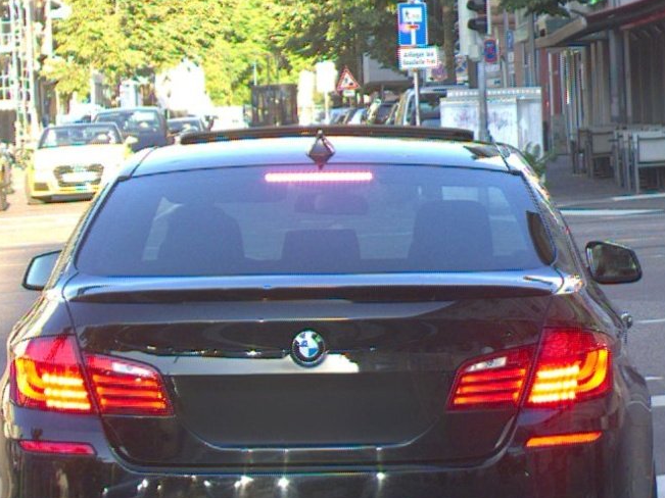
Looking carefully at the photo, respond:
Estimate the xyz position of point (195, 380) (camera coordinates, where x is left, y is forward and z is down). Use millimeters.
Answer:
(350, 8989, 334)

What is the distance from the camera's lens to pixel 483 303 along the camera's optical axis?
9.11 m

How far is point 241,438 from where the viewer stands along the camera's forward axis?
8.90m

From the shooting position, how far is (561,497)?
8.84 meters

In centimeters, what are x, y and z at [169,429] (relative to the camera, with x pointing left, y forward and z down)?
(41, 892, 45)

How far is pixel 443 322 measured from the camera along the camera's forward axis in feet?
29.4

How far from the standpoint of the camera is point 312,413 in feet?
29.3

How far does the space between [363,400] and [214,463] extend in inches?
16.1

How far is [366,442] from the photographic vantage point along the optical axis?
8.90 m

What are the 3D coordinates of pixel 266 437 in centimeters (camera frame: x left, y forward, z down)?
(17, 890, 48)

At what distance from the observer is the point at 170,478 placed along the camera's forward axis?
900 cm

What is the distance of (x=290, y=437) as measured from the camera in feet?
29.2

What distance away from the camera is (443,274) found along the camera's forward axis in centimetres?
889
